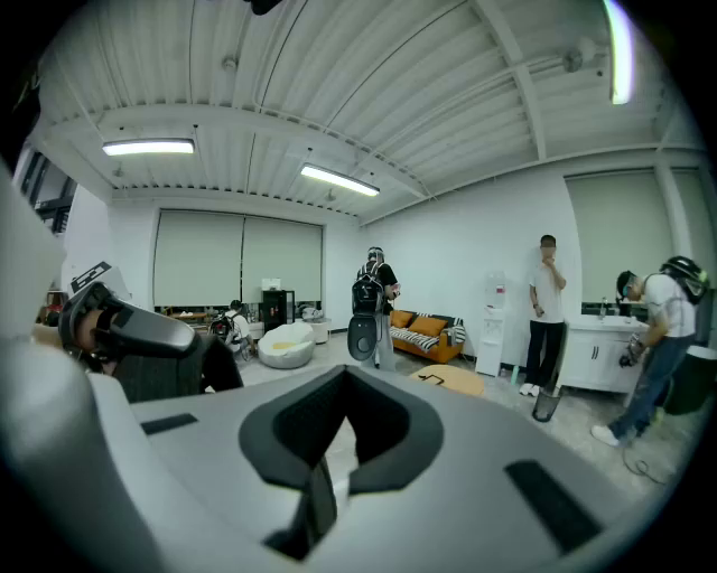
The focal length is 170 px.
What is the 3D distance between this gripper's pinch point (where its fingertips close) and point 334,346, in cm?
294.4

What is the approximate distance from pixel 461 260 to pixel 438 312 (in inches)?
34.07

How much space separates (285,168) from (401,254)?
2380 mm

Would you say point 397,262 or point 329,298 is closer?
point 397,262

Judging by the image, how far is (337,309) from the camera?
143.70 inches

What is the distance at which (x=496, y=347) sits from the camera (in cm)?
151.8

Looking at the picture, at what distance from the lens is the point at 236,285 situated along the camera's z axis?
8.838 feet

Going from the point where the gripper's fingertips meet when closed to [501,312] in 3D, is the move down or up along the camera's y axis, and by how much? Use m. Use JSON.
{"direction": "down", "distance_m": 0.246}

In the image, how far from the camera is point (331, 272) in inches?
140.34

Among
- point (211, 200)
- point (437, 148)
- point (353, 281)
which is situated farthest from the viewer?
point (353, 281)

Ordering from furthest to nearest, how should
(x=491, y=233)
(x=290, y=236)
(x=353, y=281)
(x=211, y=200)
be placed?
(x=353, y=281) → (x=290, y=236) → (x=211, y=200) → (x=491, y=233)

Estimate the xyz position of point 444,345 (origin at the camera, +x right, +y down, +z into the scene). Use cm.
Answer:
(110.1, 70.6, 181.0)

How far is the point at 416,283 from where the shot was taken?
9.185 ft

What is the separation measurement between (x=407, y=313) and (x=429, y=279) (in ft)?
2.289

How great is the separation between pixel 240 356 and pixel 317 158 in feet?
9.335

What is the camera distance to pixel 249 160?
1.670m

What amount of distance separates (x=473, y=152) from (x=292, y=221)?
3.174 meters

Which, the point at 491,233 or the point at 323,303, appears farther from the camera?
the point at 323,303

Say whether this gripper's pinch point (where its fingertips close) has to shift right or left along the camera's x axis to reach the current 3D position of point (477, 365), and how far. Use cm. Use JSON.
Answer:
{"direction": "right", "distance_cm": 154.2}

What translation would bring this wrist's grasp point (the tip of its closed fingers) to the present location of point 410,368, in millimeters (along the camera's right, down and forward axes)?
(774, 1024, 1902)

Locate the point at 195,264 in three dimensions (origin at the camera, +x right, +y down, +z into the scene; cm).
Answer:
(-266.1, -36.6, 227.9)

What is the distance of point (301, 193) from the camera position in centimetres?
269.5

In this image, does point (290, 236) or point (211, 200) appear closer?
point (211, 200)

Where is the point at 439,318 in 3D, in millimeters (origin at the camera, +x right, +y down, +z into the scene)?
(1338, 493, 2379)

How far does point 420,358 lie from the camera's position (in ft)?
7.431

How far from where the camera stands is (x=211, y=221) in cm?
238.2

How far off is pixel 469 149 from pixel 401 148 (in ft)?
2.747
